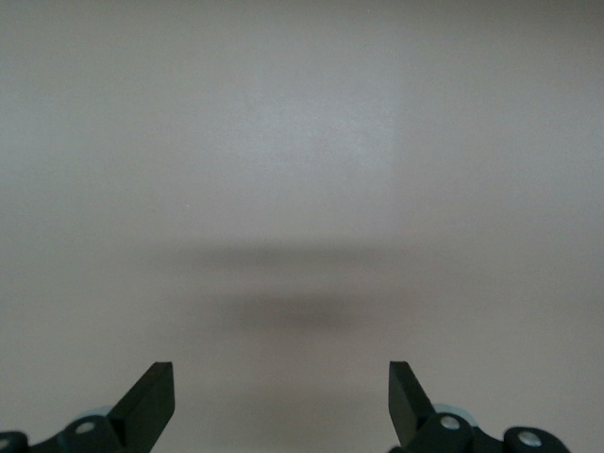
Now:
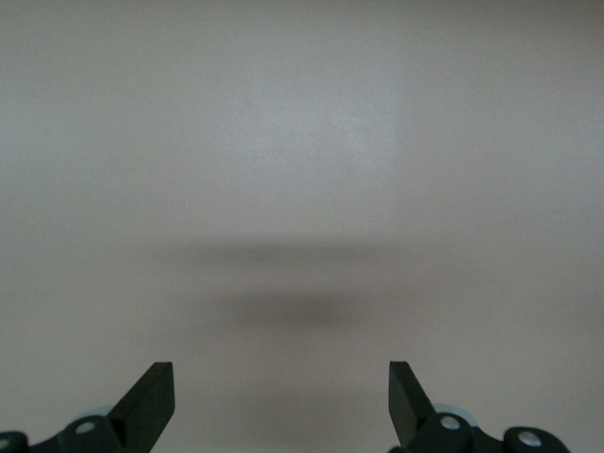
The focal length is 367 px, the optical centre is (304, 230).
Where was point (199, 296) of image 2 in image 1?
[200, 298]
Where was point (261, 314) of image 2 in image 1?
[262, 316]
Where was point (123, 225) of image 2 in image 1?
[124, 227]
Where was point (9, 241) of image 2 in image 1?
[12, 243]
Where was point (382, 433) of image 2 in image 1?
[382, 433]
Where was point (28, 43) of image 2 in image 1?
[32, 48]
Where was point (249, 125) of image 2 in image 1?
[250, 129]
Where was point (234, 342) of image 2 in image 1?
[235, 343]
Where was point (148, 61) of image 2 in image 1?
[150, 66]
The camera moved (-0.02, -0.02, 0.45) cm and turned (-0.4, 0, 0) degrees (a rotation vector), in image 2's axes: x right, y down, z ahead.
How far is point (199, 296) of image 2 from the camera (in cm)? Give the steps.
Same point in image 1: (200, 298)
Lens distortion: small
Corrected for the turn = (200, 298) rotated by (0.4, 0, 0) degrees = (200, 295)
Shift in x = 200 − 199 = 1 px, too small to triangulate
Estimated depth ≈ 50.2 cm
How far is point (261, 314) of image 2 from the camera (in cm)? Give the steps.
Same point in image 1: (262, 316)
Lens distortion: small
Corrected for the turn = (262, 316) rotated by (0.4, 0, 0) degrees = (262, 313)
Shift in x = 262 − 261 = 1 px, too small to triangulate
Estimated depth ≈ 50.6 cm
